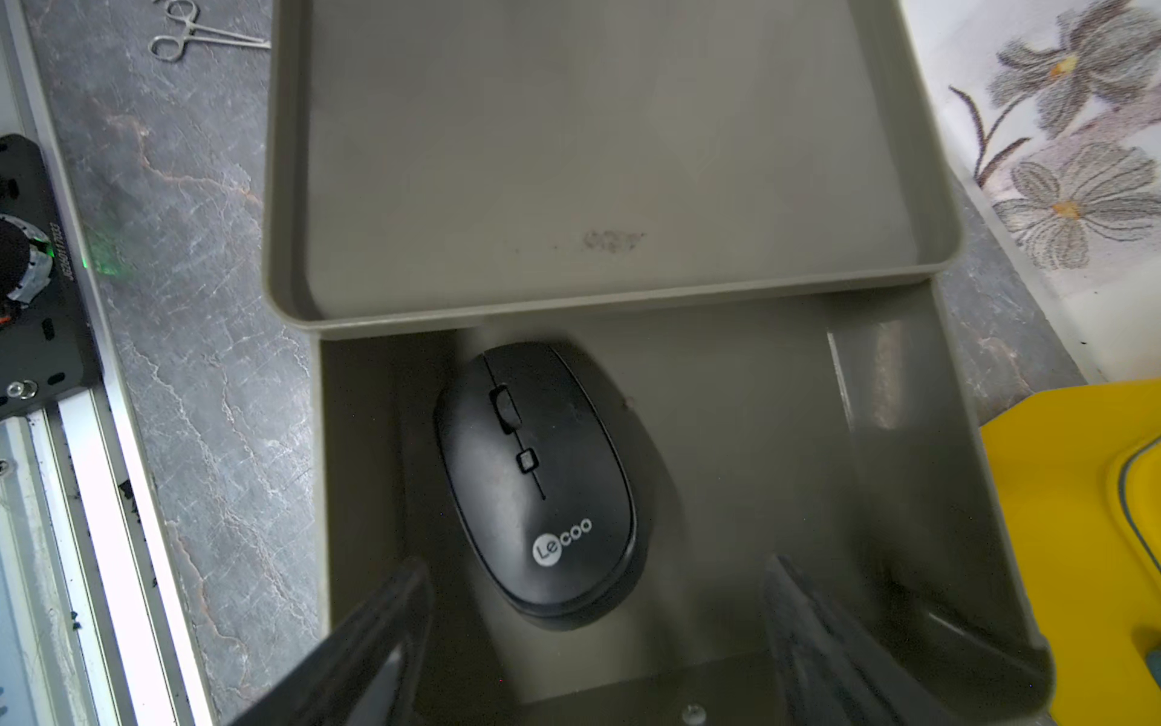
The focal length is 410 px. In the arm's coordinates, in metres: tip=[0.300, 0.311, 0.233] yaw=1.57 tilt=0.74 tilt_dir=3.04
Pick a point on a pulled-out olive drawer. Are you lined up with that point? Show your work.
Pulled-out olive drawer: at (753, 408)
Going straight down, the gripper lands at: (579, 553)
Gap right in the image ≈ 0.074 m
Gap up in the image ≈ 0.049 m
Image right, in the arm's axes = (cos(yaw), sin(yaw)) = (cos(1.57), sin(1.57)) = (0.001, 1.000)
Image up, in the arm's axes = (-sin(yaw), cos(yaw)) = (-1.000, 0.001)
Move = gap right * image right + gap up * image up = 0.074 * (0.001, 1.000) + 0.049 * (-1.000, 0.001) = (-0.049, 0.074) m
Target = tip + move = (0.300, 0.311) + (-0.049, 0.074) = (0.251, 0.385) m
Length of the move = sqrt((-0.049)^2 + 0.074^2) = 0.089 m
Lined up (within 0.02 m)? 0.089 >= 0.02, so no
